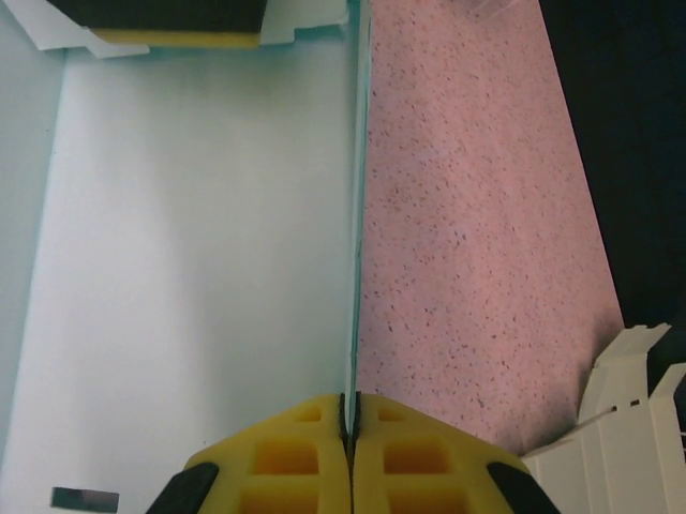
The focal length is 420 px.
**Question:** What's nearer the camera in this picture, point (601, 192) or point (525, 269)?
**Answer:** Point (525, 269).

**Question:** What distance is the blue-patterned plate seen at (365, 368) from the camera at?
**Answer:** This photo doesn't show any blue-patterned plate.

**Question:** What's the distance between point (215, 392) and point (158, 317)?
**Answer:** 2.7 cm.

